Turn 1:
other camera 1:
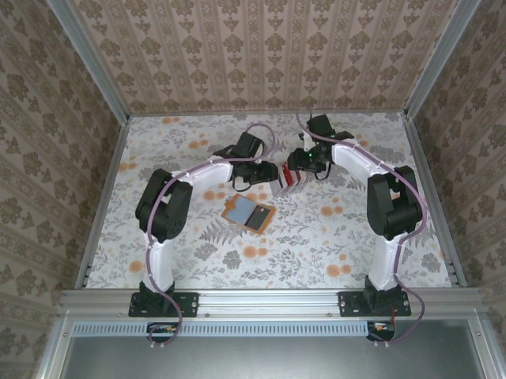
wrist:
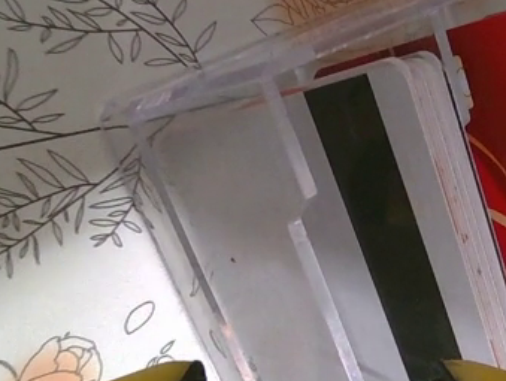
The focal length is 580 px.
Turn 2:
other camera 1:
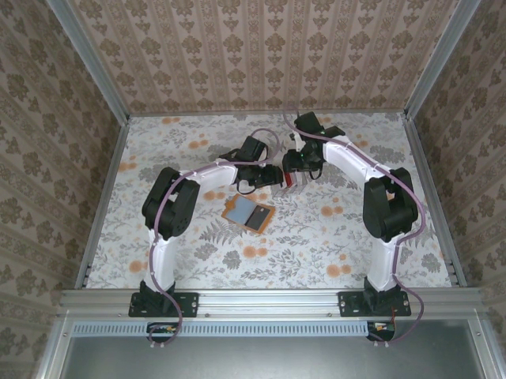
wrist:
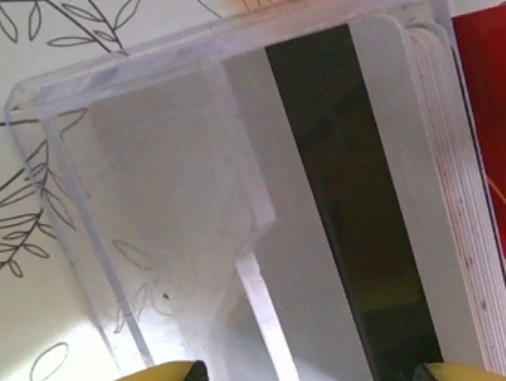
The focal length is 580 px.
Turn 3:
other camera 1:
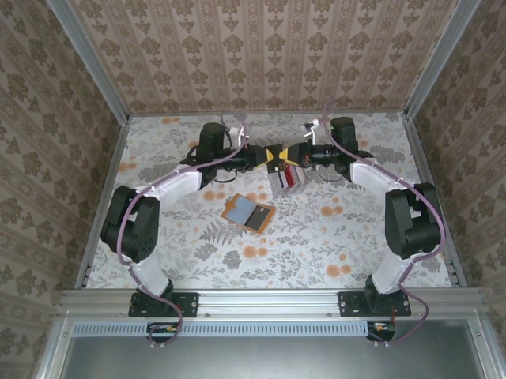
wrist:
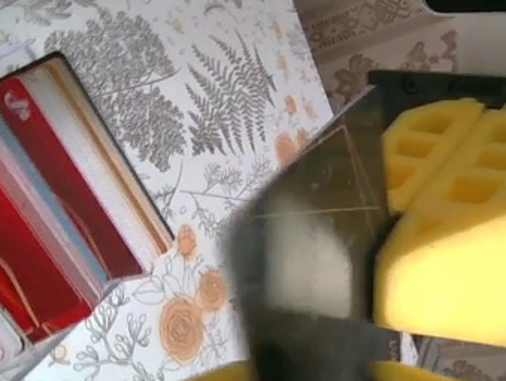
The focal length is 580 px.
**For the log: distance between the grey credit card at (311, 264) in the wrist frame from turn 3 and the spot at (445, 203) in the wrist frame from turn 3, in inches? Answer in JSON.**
{"value_in": 1.7}

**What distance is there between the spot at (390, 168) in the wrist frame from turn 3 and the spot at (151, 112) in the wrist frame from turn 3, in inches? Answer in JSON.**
{"value_in": 10.9}

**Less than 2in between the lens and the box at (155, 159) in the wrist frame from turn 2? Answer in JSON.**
{"value": false}

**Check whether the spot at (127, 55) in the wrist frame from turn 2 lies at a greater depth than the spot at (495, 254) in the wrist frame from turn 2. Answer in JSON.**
{"value": true}

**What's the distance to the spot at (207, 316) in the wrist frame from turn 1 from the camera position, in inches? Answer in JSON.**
{"value_in": 5.6}

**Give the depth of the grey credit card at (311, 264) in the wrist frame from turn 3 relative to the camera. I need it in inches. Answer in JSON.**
{"value_in": 3.5}

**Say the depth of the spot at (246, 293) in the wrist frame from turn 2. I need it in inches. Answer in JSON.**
{"value_in": 3.9}

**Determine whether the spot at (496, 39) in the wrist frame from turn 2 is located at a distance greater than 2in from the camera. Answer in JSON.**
{"value": true}

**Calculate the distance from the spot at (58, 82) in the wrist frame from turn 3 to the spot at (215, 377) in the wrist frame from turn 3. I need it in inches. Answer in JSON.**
{"value_in": 6.2}

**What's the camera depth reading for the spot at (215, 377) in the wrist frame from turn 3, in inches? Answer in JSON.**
{"value_in": 3.3}

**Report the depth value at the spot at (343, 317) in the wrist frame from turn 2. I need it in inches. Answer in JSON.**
{"value_in": 3.6}

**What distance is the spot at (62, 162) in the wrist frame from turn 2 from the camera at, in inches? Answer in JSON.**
{"value_in": 4.2}

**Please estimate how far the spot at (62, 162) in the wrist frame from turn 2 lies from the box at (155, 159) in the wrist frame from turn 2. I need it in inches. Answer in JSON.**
{"value_in": 0.7}

